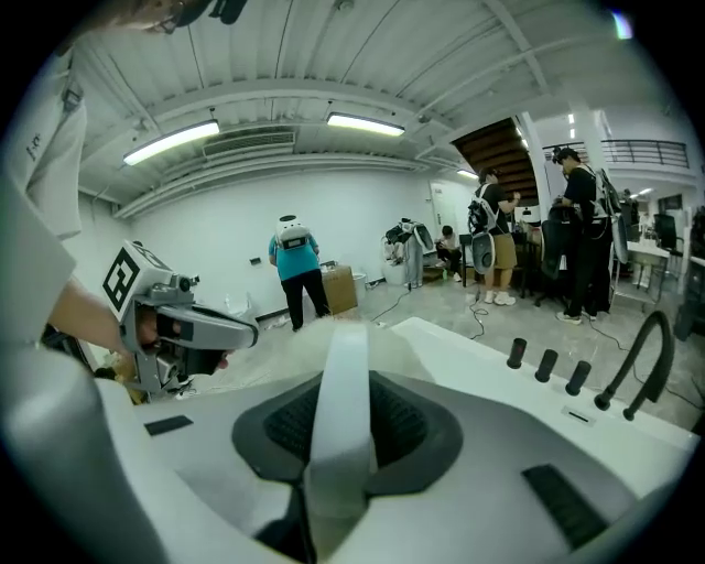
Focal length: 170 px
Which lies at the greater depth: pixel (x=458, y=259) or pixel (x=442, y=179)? pixel (x=442, y=179)
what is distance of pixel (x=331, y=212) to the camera 2.83 m
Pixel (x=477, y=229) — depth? 1.55 m
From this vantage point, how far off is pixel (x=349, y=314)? 2.34 m
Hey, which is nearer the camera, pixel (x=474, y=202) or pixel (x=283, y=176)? pixel (x=474, y=202)
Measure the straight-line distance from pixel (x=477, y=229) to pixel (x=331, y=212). 2.30 m
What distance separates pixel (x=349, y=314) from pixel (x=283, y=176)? 2.52 m
